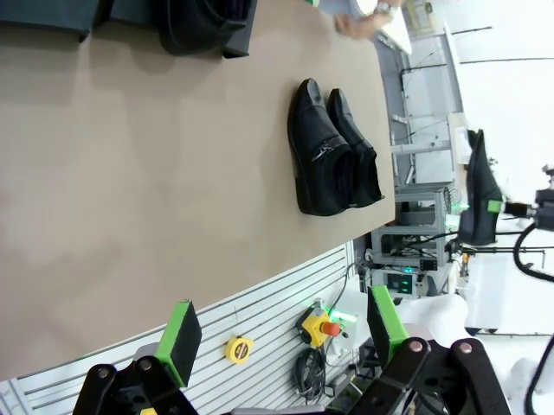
Operator: Which lies at a shorter distance from the camera: the spot at (410,148) or the spot at (442,31)? Reply in plain English.
Robot: The spot at (410,148) is in front.
Operator: Let me know the depth of the spot at (394,164). Measure in m. A rough figure will do. Reply in plain English.
Robot: The camera is 3.4 m from the spot at (394,164).
Operator: what is distance of the spot at (365,275) to the camera
Measure in m. A rough figure will do. Reply in plain English.
Robot: Roughly 2.9 m from the viewpoint.
Operator: Is it the case that the spot at (19,134) lies farther from the camera than the spot at (285,343)? Return a boolean.
Robot: false
